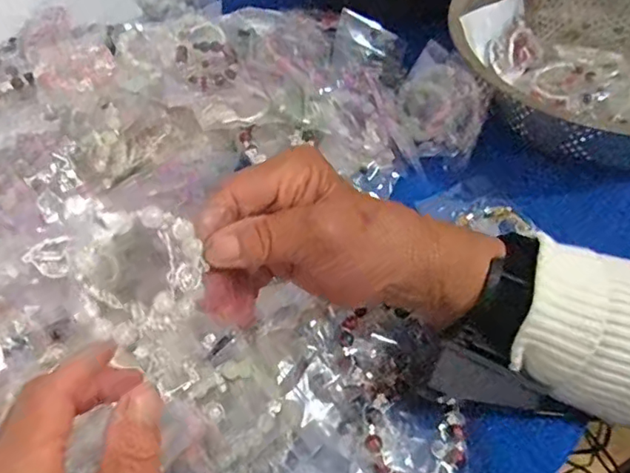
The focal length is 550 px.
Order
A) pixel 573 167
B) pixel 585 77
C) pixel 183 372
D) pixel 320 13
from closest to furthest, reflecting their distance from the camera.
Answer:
pixel 183 372, pixel 573 167, pixel 585 77, pixel 320 13

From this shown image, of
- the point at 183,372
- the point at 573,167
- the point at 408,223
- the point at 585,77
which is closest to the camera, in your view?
the point at 408,223

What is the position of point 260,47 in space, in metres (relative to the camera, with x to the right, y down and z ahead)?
(-0.049, -0.172, 0.501)

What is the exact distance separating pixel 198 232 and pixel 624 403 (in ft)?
0.804

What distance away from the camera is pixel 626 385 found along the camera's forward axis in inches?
11.48

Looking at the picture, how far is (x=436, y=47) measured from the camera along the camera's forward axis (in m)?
0.466

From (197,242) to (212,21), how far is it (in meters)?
0.346

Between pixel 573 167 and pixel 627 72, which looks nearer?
pixel 573 167

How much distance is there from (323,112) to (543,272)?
0.764ft

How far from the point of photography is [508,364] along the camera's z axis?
0.986 ft

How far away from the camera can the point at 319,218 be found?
0.258 metres

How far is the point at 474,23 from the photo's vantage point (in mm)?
483

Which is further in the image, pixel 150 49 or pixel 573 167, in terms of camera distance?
pixel 150 49

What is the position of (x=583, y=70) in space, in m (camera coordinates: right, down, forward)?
(0.238, -0.147, 0.487)

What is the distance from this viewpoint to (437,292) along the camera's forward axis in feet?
0.961

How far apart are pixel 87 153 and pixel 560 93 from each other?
393 mm

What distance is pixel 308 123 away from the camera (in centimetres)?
44.0

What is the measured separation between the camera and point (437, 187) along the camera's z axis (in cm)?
44.4

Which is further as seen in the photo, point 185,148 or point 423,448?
point 185,148

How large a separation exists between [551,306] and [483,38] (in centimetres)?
29.4

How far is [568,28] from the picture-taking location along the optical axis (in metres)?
0.555

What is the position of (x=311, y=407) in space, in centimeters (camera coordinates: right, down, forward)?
(-0.2, 9.8, 31.3)

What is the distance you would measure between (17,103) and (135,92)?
0.331ft
